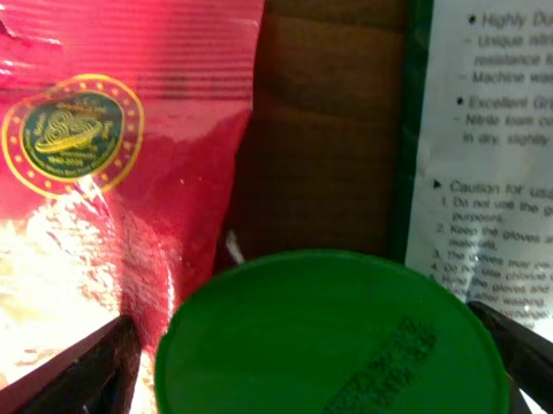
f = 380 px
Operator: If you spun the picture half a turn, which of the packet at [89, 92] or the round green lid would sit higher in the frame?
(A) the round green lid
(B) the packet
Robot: A
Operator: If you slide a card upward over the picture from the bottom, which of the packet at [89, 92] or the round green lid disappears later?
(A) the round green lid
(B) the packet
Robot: B
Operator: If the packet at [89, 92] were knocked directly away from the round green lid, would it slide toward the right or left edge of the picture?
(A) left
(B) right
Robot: A
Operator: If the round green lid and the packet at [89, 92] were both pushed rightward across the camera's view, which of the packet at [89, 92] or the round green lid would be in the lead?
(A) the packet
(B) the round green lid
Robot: B
